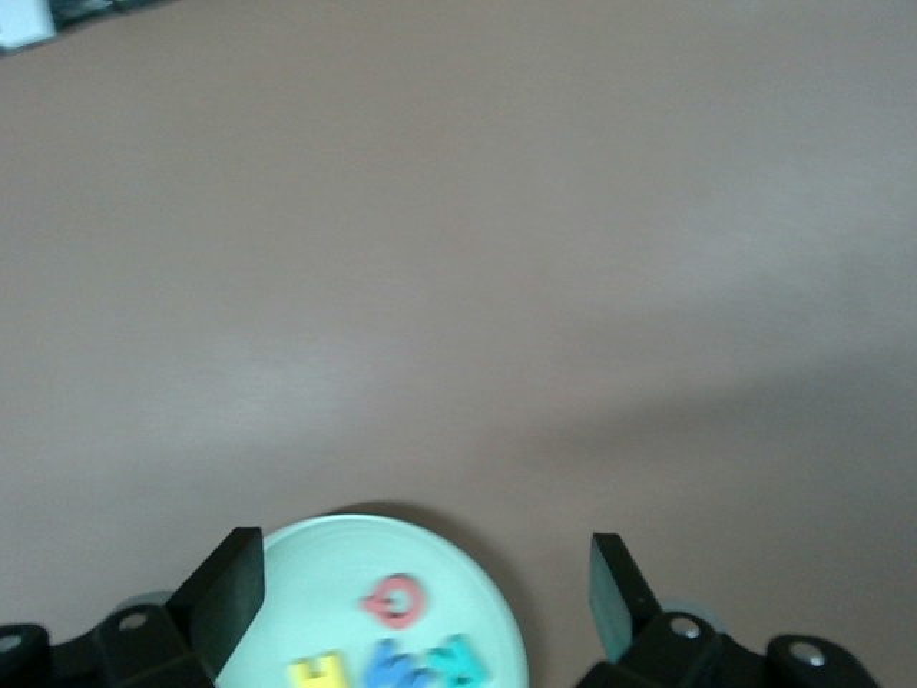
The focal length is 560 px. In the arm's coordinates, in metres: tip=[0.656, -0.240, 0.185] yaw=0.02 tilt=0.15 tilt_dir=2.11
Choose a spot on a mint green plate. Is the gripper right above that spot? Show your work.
Mint green plate: at (434, 627)
Going straight down, the gripper lands at: (470, 458)
Error right in the picture ≈ -0.025 m
Error up in the picture ≈ -0.106 m
Picture right, in the arm's axes = (cos(yaw), sin(yaw)) = (cos(0.02), sin(0.02)) = (1.000, 0.020)
Picture up, in the arm's axes = (-sin(yaw), cos(yaw)) = (-0.020, 1.000)
Move = error right × picture right + error up × picture up = -0.025 × (1.000, 0.020) + (-0.106) × (-0.020, 1.000) = (-0.023, -0.106) m
New position = tip + move = (0.656, -0.240) + (-0.023, -0.106) = (0.633, -0.346) m
Distance to move = √((-0.023)² + (-0.106)²) = 0.108 m
Lined up (within 0.02 m)? 0.108 ≥ 0.02, so no
